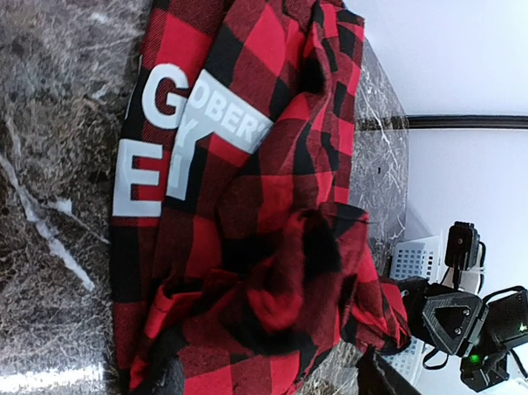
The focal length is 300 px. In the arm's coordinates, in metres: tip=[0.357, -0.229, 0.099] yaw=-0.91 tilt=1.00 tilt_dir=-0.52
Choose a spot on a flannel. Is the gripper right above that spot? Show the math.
Flannel: pixel (204, 265)
Where the gripper would land: (163, 320)
Gap right in the image ≈ 0.039 m
Gap up in the image ≈ 0.016 m
Image right, in the arm's axes = (cos(yaw), sin(yaw)) = (cos(-0.91), sin(-0.91)) = (0.614, -0.790)
Image up, in the arm's axes = (-sin(yaw), cos(yaw)) = (0.790, 0.614)
Move = gap right · image right + gap up · image up = 0.039 · (0.614, -0.790) + 0.016 · (0.790, 0.614) = (0.037, -0.021) m
Goal = tip + move = (0.357, -0.229) + (0.037, -0.021) = (0.394, -0.250) m
Length of the move = √(0.037² + (-0.021)²) = 0.043 m
Lined up (within 0.02 m)? 0.043 ≥ 0.02, so no
